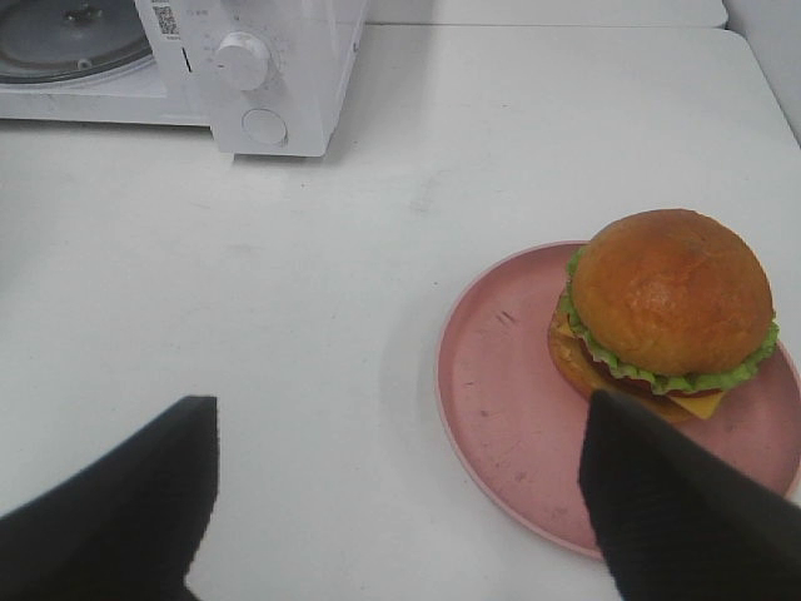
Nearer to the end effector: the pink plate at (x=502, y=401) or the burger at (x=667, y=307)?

burger

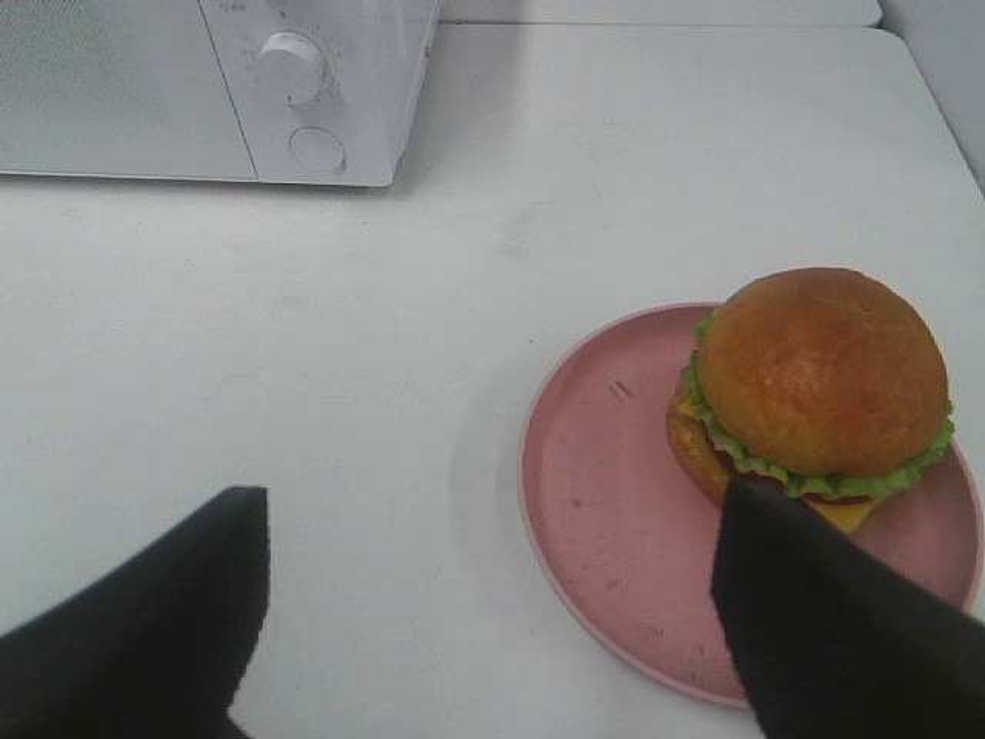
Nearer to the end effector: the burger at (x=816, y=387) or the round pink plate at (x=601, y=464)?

burger

